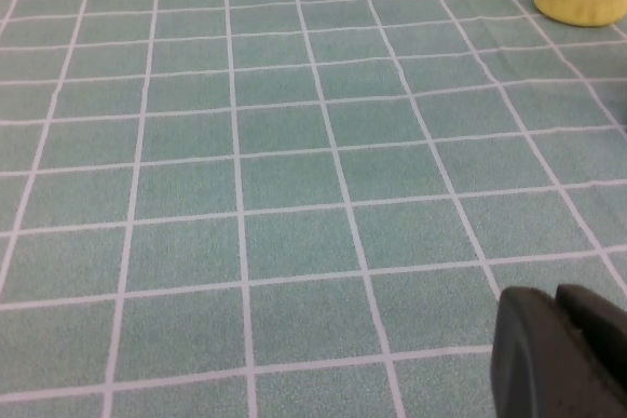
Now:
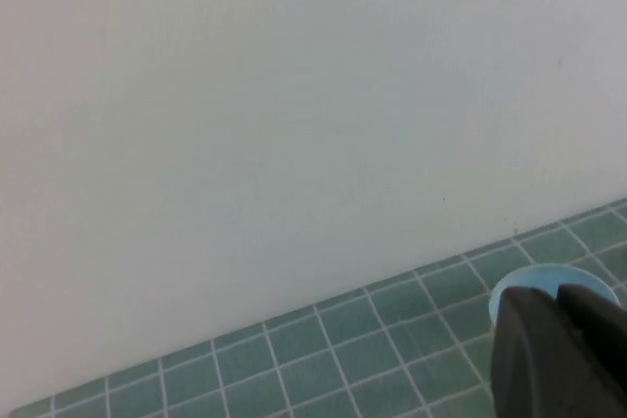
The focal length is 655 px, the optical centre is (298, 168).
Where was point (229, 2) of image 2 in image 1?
out of view
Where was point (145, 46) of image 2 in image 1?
out of view
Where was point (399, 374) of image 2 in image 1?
out of view
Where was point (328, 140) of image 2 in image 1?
out of view
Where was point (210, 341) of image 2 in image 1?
out of view
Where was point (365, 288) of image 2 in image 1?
out of view
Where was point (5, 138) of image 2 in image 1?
out of view
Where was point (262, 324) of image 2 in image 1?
out of view
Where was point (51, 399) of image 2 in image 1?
out of view
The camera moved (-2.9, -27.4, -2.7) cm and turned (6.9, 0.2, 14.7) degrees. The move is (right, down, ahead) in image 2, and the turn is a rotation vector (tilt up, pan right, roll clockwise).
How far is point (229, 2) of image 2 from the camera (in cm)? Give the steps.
In image 1: out of view, so can't triangulate
Depth: about 44.1 cm
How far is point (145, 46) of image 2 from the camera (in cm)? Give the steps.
In image 1: out of view, so can't triangulate
Depth: about 44.4 cm
